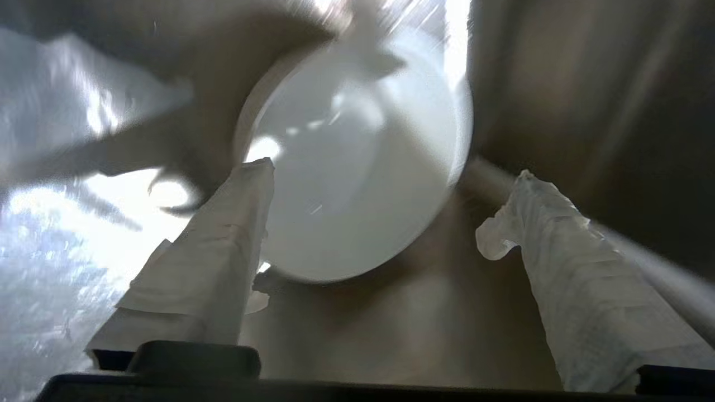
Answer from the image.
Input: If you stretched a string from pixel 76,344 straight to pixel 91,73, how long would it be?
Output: approx 5.2 in
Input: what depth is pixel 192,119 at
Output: Its depth is about 6.5 in.
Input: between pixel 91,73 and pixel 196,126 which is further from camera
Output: Pixel 196,126 is farther.
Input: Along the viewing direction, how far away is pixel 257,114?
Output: 6.9 in or so.
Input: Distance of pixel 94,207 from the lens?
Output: 6.2 in.
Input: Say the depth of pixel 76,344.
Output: Pixel 76,344 sits about 7.0 in away.
